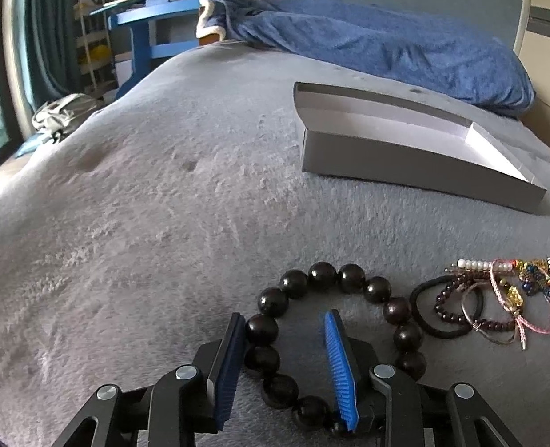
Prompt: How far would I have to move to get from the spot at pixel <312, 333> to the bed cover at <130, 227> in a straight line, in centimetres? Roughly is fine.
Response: 13 cm

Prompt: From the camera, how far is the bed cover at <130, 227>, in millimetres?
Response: 157 mm

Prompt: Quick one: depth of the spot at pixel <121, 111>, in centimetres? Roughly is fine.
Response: 31 cm

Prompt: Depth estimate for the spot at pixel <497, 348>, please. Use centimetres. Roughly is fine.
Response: 10 cm

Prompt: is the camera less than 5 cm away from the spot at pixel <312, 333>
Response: no

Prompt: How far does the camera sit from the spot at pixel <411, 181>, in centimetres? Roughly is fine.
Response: 20 cm

